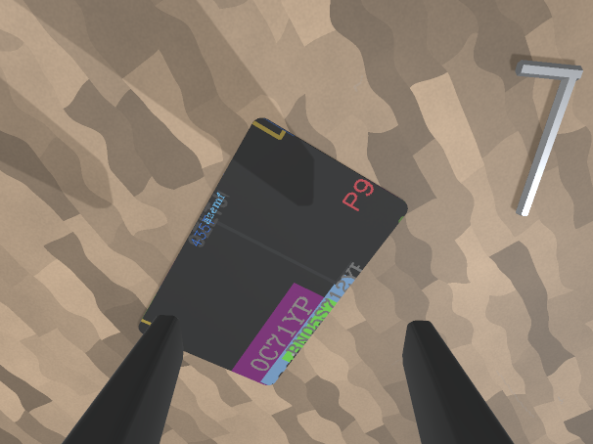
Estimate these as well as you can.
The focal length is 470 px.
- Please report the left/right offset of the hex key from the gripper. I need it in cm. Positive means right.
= 7.1
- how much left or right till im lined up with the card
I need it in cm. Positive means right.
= -0.7
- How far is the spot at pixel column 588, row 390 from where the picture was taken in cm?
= 18.3
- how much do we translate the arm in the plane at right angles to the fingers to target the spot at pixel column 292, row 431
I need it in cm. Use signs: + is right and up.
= (-0.1, -8.1)
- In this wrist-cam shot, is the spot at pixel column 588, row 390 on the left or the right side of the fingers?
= right
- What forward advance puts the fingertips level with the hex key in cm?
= 4.1
